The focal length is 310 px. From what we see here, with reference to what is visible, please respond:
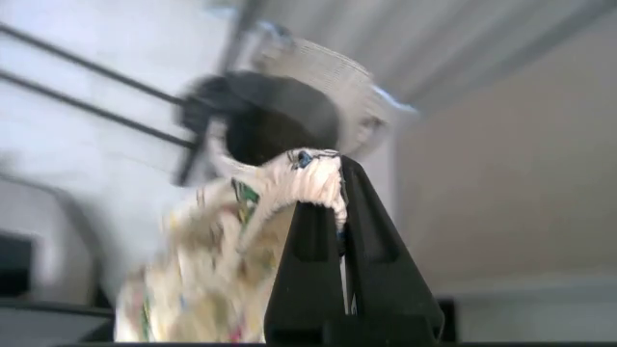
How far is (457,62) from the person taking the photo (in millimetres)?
1378

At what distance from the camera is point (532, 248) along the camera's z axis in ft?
2.882

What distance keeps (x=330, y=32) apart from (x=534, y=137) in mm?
883

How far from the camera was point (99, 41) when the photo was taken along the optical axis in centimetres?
100.1

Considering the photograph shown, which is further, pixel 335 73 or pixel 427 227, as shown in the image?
pixel 427 227

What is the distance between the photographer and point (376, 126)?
0.717m

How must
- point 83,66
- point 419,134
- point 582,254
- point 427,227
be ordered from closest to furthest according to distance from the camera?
point 582,254 → point 83,66 → point 427,227 → point 419,134

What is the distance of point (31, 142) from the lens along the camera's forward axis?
0.814m

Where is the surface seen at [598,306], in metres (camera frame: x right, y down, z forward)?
(0.801, 0.361, 0.834)

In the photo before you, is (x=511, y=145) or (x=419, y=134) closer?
(x=511, y=145)

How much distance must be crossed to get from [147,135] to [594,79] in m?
1.365

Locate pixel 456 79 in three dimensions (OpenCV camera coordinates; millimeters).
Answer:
(717, -450, 1460)

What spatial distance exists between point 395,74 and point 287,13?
0.578m

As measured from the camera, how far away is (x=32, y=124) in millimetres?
828

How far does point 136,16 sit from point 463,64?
4.431 feet

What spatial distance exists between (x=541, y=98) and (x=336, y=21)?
81.0 centimetres

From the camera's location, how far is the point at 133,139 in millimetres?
945

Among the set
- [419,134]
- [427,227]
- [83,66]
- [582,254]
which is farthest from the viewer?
[419,134]

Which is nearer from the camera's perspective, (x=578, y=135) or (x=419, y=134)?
(x=578, y=135)

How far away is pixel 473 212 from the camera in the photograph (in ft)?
3.473

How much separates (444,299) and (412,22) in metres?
1.109

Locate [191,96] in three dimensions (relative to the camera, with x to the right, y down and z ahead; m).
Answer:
(-0.231, -0.156, 0.623)

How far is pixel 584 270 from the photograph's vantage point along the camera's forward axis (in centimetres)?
77.4
